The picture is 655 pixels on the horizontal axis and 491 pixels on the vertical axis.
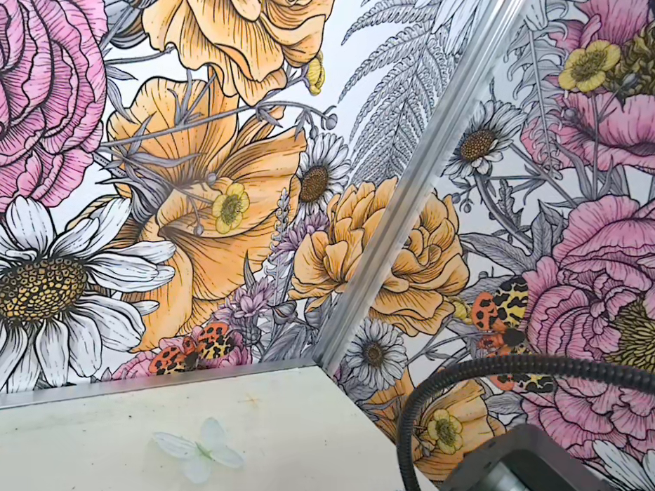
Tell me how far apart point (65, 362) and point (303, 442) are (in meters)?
0.349

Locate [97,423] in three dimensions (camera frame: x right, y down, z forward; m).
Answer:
(-0.275, 0.200, 0.509)

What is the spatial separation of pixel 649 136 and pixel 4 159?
2.417ft

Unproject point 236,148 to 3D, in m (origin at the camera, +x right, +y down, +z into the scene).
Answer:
(-0.116, -0.111, 0.586)

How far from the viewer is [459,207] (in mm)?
831

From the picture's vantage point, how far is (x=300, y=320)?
2.825 ft

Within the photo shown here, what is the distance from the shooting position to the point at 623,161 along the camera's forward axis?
709 millimetres

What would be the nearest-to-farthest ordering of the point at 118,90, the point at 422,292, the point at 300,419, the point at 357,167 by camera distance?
the point at 118,90 → the point at 300,419 → the point at 357,167 → the point at 422,292

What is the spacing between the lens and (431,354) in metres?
0.839

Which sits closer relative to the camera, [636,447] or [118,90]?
[118,90]

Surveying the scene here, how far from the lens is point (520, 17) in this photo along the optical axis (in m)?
0.797

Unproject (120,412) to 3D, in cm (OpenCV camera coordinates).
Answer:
(-26.1, 19.6, 54.2)

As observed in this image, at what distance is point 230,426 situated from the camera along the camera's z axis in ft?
2.047

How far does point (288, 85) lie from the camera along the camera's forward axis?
1.973 feet

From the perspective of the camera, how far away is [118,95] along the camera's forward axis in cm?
45.4

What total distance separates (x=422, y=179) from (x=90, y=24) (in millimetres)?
578

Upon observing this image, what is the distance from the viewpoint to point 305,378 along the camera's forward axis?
2.706ft

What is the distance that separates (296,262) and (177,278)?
0.219 meters

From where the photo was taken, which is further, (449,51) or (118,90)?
(449,51)

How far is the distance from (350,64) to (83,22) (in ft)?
1.146

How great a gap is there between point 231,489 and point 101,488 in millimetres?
155

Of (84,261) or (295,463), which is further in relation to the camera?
(295,463)

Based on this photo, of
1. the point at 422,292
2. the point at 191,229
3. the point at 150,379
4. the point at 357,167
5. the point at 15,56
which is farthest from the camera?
the point at 422,292
